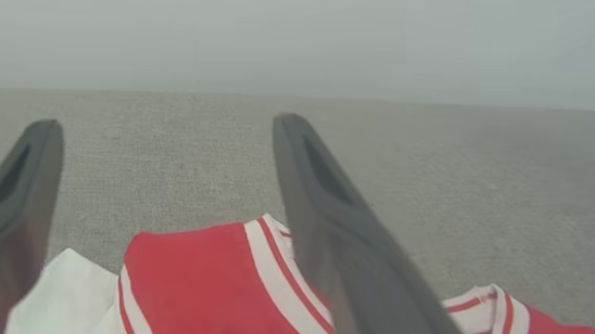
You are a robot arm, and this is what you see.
From where the picture was taken, point [49, 76] is about 585 millimeters away.
Point [187, 222] appears at a camera distance of 322 millimeters.
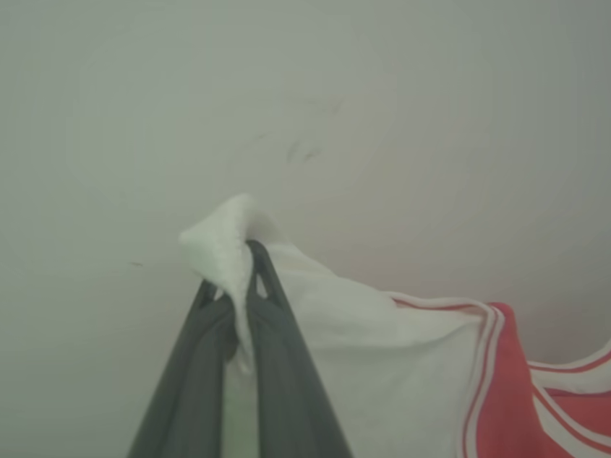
From where the picture was taken, point [578, 61] is about 241 millimeters away.
Point [510, 227] appears at a camera distance of 279 millimeters.
